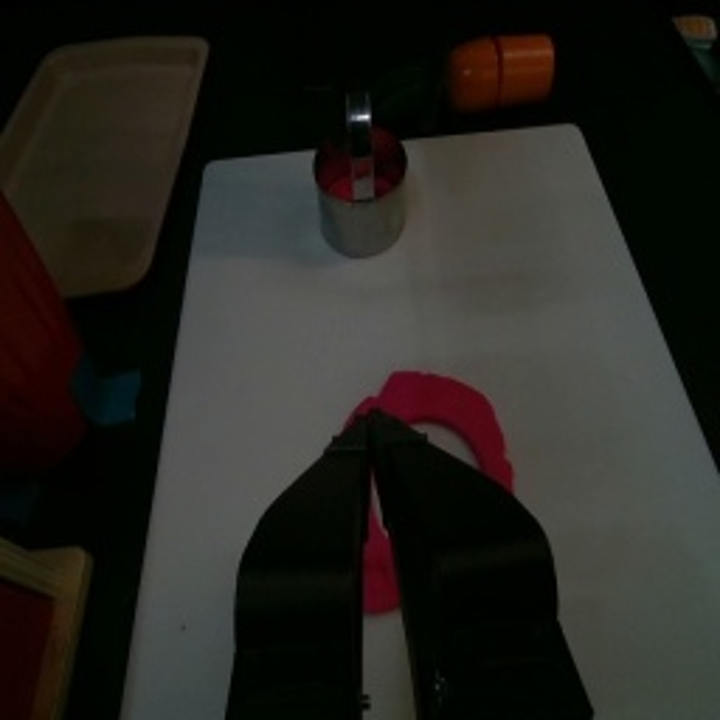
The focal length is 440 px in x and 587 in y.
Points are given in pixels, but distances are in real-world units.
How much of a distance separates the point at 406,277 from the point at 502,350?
7.4cm

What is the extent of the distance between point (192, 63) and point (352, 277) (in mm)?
251

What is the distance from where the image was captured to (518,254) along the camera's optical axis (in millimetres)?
298

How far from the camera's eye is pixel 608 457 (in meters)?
0.229

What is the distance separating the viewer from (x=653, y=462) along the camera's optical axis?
22.6cm

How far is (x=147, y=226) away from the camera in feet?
1.055

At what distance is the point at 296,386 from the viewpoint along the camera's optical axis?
268mm

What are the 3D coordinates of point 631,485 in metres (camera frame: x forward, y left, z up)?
(0.222, -0.138, -0.048)

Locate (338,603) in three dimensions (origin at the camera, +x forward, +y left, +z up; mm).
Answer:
(70, 3, -29)

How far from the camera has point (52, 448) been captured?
9.31 inches

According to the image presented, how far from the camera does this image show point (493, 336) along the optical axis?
271 mm

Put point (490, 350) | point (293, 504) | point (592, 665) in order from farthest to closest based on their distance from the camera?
1. point (490, 350)
2. point (592, 665)
3. point (293, 504)

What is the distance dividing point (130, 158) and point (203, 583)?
27.6cm

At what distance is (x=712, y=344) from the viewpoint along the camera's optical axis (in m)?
0.256

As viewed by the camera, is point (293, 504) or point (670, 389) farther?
point (670, 389)

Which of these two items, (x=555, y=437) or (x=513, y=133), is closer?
(x=555, y=437)

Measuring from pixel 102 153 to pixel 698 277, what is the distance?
451mm
